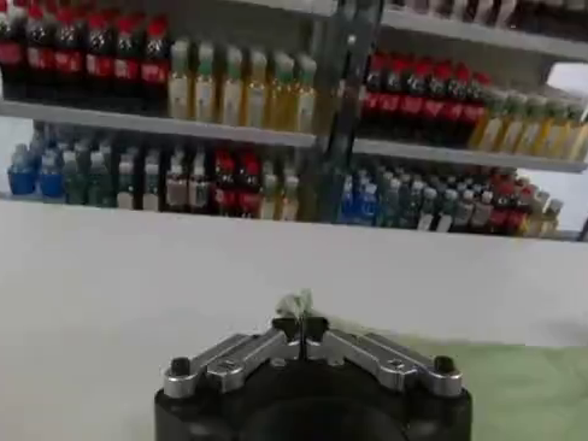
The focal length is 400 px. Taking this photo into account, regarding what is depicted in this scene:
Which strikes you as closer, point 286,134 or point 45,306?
point 45,306

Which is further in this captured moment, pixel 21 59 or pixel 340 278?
pixel 21 59

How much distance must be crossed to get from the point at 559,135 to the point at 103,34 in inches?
56.54

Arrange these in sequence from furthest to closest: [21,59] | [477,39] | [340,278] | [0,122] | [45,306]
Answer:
1. [0,122]
2. [477,39]
3. [21,59]
4. [340,278]
5. [45,306]

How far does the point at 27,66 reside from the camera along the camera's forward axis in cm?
98.7

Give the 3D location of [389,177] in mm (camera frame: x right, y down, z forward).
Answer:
(321, -144, 1360)

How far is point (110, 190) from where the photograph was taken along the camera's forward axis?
1.15 meters

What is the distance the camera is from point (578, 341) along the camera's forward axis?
0.40m

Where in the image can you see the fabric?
[564, 386]

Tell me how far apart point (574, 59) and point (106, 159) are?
166.4 cm

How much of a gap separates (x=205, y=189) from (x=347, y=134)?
451mm

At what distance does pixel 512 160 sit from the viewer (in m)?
1.34

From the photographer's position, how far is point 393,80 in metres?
1.20

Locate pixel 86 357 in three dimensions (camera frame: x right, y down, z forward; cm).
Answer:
(-14.9, 9.8, 27.5)

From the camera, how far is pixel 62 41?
0.97 meters

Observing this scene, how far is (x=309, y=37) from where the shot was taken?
4.422 feet

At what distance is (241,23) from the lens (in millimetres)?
1294

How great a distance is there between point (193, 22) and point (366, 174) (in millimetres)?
765
